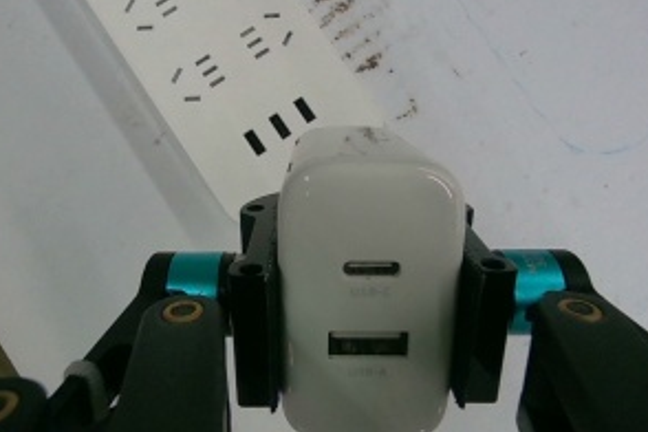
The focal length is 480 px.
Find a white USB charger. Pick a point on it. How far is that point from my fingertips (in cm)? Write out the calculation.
Where the fingertips would meet: pixel (339, 232), depth ≈ 11.2 cm
White USB charger: pixel (369, 294), depth ≈ 8.1 cm
Ahead = object depth − fingertip depth = 8.1 − 11.2 = -3.1 cm
Right of the fingertips ≈ 0.3 cm
Down from the fingertips ≈ 0.9 cm
Straight-line distance = √(ahead² + right² + down²) = √((-3.1)² + 0.3² + 0.9²) = 3.2 cm
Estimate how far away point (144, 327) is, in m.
0.067
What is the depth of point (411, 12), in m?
0.261
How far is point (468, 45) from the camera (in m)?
0.261
